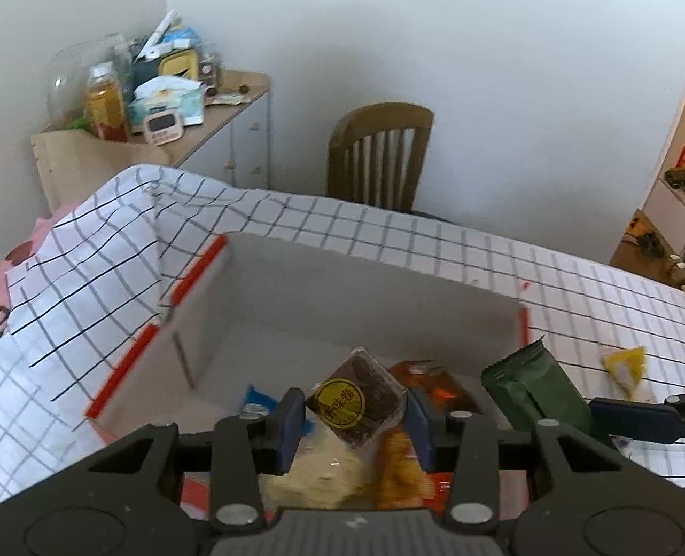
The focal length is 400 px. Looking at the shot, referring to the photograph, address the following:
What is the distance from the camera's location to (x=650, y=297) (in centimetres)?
52.7

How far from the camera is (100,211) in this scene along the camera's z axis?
18.94 inches

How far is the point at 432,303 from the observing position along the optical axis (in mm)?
346

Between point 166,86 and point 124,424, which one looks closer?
point 124,424

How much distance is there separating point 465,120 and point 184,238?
2.987 feet

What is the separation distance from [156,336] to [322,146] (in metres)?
1.043

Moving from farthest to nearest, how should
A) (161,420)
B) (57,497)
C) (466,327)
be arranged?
(466,327) → (161,420) → (57,497)

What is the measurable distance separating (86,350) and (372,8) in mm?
1040

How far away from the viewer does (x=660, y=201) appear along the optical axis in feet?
7.371

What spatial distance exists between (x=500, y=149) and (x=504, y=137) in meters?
0.041

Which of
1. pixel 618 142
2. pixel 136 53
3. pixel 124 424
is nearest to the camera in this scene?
pixel 124 424

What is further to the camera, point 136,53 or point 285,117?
point 285,117

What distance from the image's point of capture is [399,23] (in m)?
0.924

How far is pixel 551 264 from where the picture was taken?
0.553 metres

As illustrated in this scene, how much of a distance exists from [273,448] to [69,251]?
49.7 cm

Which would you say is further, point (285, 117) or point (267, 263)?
point (285, 117)

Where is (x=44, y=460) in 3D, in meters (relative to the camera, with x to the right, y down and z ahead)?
(-0.275, 0.160, 0.260)

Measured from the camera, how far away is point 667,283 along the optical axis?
1.910 metres

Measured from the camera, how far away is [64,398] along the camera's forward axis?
309 millimetres

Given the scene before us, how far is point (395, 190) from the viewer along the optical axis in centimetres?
119.2

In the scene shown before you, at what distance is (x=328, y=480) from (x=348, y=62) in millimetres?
1077

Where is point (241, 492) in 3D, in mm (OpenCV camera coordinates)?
(-19, 39, 65)

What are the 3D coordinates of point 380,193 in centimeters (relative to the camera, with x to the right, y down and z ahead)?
(11.0, -24.8, 115.9)
